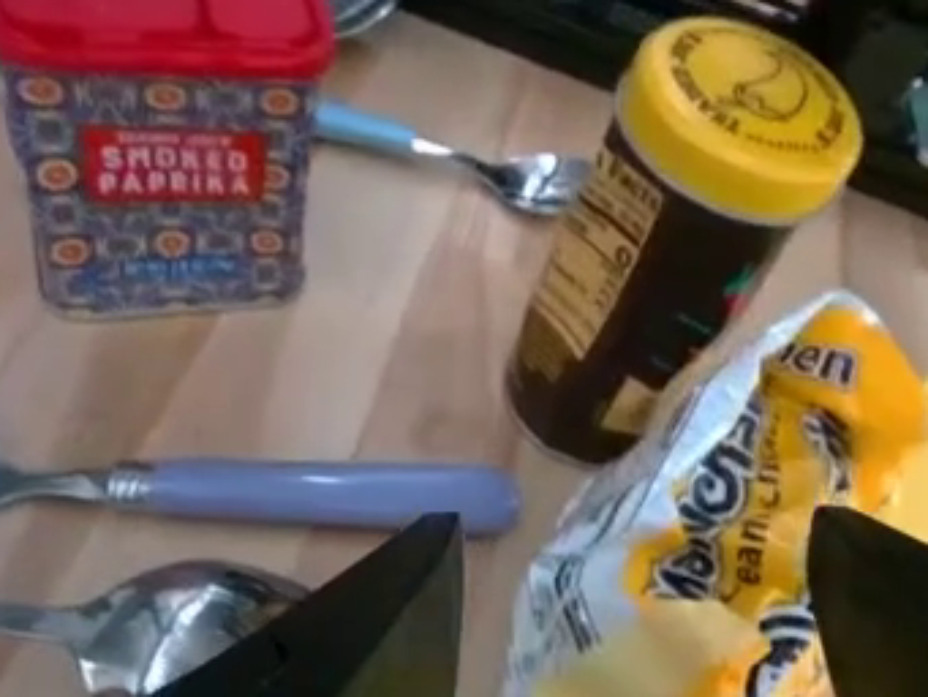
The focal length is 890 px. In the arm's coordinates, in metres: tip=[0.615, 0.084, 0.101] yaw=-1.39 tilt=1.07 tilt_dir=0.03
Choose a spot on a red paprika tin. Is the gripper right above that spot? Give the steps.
Red paprika tin: pixel (148, 145)
Going straight down, the gripper lands at: (614, 624)
Gap right in the image ≈ -0.094 m
Gap up in the image ≈ 0.109 m
Image right, in the arm's axes = (cos(yaw), sin(yaw)) = (cos(-1.39), sin(-1.39)) = (0.180, -0.984)
Image up, in the arm's axes = (-sin(yaw), cos(yaw)) = (0.984, 0.180)
Move = gap right × image right + gap up × image up = -0.094 × (0.180, -0.984) + 0.109 × (0.984, 0.180) = (0.090, 0.112) m
Target = tip + move = (0.615, 0.084) + (0.090, 0.112) = (0.705, 0.196) m
Length of the move = √(0.090² + 0.112²) = 0.144 m
Lined up (within 0.02 m)? 0.144 ≥ 0.02, so no
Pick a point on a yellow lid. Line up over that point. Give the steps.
Yellow lid: pixel (741, 121)
Going straight down, the gripper lands at: (614, 624)
Gap right in the image ≈ 0.019 m
Gap up in the image ≈ 0.092 m
Image right, in the arm's axes = (cos(yaw), sin(yaw)) = (cos(-1.39), sin(-1.39)) = (0.180, -0.984)
Image up, in the arm's axes = (-sin(yaw), cos(yaw)) = (0.984, 0.180)
Move = gap right × image right + gap up × image up = 0.019 × (0.180, -0.984) + 0.092 × (0.984, 0.180) = (0.094, -0.002) m
Target = tip + move = (0.615, 0.084) + (0.094, -0.002) = (0.709, 0.082) m
Length of the move = √(0.094² + (-0.002)²) = 0.094 m
Lined up to begin with (within 0.02 m)? 0.094 ≥ 0.02, so no
